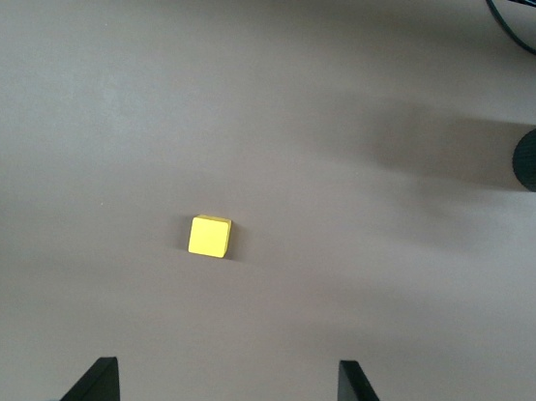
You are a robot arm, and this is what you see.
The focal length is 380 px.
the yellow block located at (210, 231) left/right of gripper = Left
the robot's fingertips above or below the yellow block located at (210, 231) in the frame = Below
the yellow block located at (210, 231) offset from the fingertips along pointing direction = 35.5 centimeters
